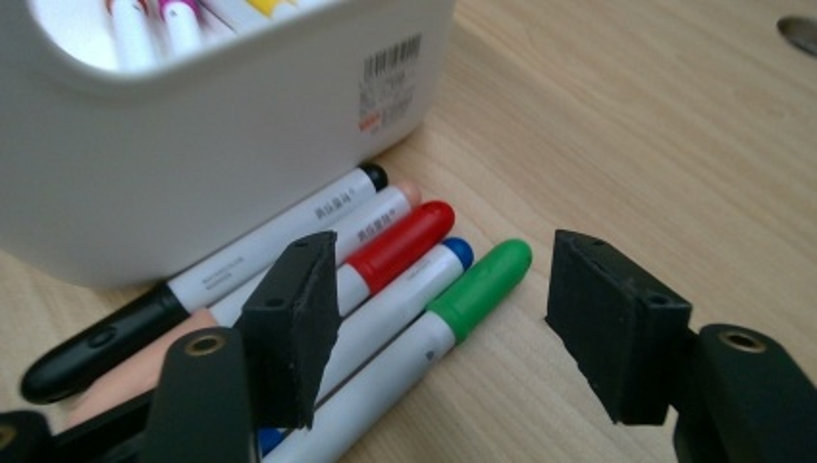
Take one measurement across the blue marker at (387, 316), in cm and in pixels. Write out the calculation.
Physical span ≈ 1.4 cm
Edges: (373, 300), (400, 330)
Apparent span = √((400 - 373)² + (330 - 300)²) = 40 px
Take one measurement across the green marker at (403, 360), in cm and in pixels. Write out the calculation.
Physical span ≈ 1.3 cm
Edges: (390, 346), (419, 377)
Apparent span = √((419 - 390)² + (377 - 346)²) = 42 px
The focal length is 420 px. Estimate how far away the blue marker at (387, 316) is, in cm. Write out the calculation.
Distance from the camera = focal length · physical span / apparent span = 420 · 1.4 / 40 = 14.7 cm
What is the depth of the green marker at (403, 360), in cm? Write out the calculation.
Distance from the camera = focal length · physical span / apparent span = 420 · 1.3 / 42 = 13.0 cm
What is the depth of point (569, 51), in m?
0.245
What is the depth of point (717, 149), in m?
0.215
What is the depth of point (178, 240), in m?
0.129
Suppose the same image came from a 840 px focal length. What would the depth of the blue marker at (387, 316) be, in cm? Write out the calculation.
Distance from the camera = focal length · physical span / apparent span = 840 · 1.4 / 40 = 29.4 cm
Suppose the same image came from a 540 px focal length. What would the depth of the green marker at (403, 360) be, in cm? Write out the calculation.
Distance from the camera = focal length · physical span / apparent span = 540 · 1.3 / 42 = 16.7 cm
